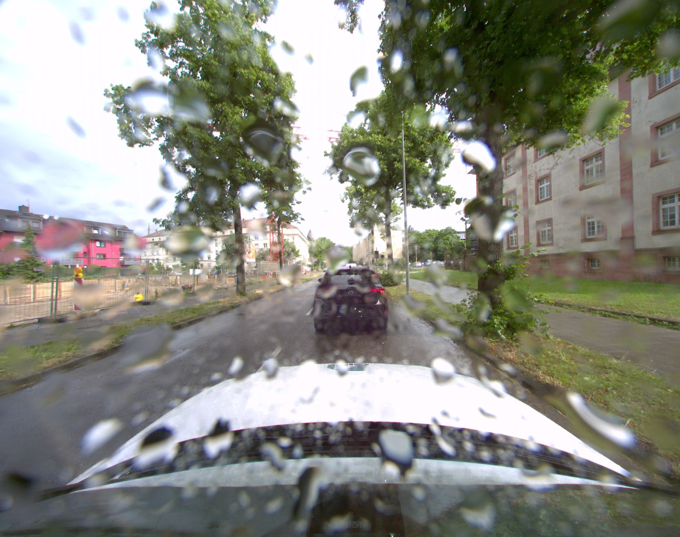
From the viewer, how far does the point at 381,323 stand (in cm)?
559

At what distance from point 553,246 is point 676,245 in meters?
7.01

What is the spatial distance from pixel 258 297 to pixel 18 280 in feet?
151

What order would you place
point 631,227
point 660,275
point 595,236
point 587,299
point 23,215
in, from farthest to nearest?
point 23,215
point 595,236
point 631,227
point 660,275
point 587,299

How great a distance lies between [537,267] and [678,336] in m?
18.5

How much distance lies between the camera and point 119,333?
238 inches

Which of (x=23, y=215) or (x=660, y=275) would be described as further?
(x=23, y=215)

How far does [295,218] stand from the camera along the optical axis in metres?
19.2

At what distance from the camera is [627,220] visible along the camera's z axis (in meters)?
13.7

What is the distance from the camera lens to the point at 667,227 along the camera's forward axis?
39.9 ft

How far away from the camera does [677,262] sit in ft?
38.7

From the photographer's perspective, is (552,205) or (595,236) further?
(552,205)

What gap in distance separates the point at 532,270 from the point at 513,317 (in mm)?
20200

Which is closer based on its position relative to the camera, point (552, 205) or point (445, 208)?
point (445, 208)

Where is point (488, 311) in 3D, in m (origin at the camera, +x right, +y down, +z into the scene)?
(2.80, 0.85, 4.94)

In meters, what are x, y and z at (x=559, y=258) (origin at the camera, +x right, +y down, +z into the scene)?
(15.30, -0.62, 18.14)

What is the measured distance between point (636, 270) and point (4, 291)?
61157 mm

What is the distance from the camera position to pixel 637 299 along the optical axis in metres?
7.06

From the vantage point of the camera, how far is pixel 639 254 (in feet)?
43.3

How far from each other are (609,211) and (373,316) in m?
17.7

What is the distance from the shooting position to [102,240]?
56658mm

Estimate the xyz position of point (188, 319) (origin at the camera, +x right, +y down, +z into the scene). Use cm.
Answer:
(-477, 158, 776)

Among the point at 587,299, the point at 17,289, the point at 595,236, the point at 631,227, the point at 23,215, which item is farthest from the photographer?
the point at 23,215
